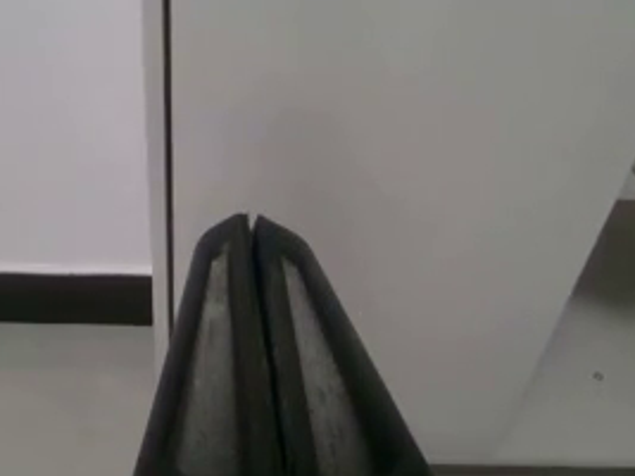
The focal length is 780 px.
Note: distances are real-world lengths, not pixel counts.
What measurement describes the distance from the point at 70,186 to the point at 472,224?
1.356ft

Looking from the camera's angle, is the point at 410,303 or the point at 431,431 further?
the point at 431,431

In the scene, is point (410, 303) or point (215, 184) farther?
point (410, 303)

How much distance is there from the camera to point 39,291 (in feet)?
2.54

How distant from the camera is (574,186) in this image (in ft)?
1.42

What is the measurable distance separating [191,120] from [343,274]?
0.441 feet

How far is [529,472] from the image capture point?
73.3 cm

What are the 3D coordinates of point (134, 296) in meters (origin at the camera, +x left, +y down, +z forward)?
(0.192, 0.060, 0.797)

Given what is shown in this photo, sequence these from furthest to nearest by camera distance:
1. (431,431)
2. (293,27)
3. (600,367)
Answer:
(600,367)
(431,431)
(293,27)

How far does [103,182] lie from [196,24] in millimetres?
403

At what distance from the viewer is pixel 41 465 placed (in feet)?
2.26

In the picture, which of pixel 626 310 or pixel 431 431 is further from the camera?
pixel 626 310

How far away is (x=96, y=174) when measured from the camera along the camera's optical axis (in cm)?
70.5

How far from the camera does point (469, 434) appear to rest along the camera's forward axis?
0.58 metres

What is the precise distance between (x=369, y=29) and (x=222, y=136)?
0.273ft

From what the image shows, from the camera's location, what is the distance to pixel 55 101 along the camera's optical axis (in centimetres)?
65.0

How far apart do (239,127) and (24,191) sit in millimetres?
405

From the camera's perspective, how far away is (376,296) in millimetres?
468

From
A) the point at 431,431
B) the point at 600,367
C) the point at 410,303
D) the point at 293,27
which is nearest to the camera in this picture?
the point at 293,27

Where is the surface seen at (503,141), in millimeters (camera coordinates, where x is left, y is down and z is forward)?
(-88, -47, 407)

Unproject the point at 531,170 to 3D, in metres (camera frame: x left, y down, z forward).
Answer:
(-0.105, -0.034, 0.421)

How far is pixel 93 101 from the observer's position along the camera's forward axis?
65.5 cm

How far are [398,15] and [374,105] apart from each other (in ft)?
0.15
